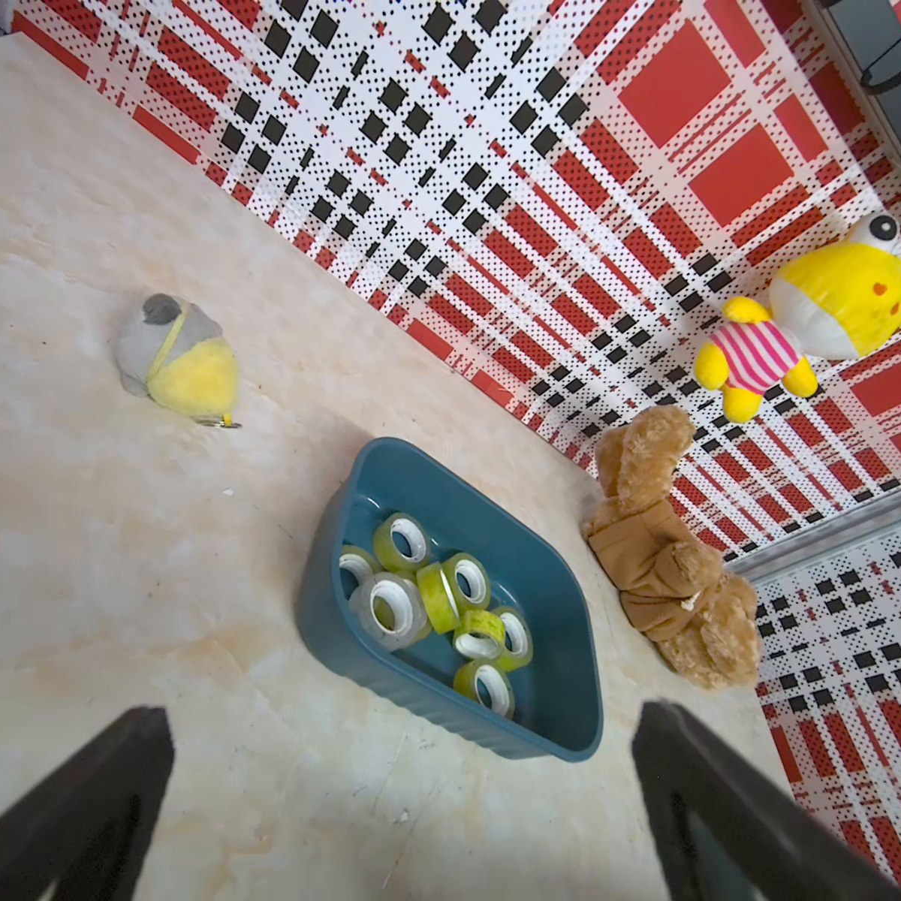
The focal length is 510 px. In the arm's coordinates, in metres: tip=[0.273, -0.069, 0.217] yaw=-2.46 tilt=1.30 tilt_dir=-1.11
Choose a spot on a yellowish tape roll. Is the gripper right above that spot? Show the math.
Yellowish tape roll: pixel (430, 577)
Going straight down, the gripper lands at: (96, 855)
Gap right in the image ≈ 0.170 m
Gap up in the image ≈ 0.168 m
Image right, in the arm's axes = (cos(yaw), sin(yaw)) = (cos(-2.46), sin(-2.46)) = (-0.777, -0.630)
Image up, in the arm's axes = (-sin(yaw), cos(yaw)) = (0.630, -0.777)
Move = gap right * image right + gap up * image up = 0.170 * (-0.777, -0.630) + 0.168 * (0.630, -0.777) = (-0.026, -0.238) m
New position = tip + move = (0.273, -0.069) + (-0.026, -0.238) = (0.247, -0.307) m
Length of the move = sqrt((-0.026)^2 + (-0.238)^2) = 0.239 m
Lined up (within 0.02 m)? 0.239 >= 0.02, so no
